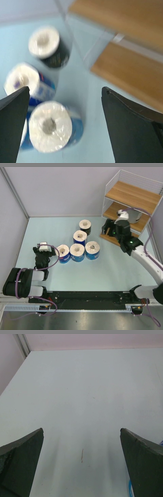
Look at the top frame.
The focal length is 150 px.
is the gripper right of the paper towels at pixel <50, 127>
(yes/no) Yes
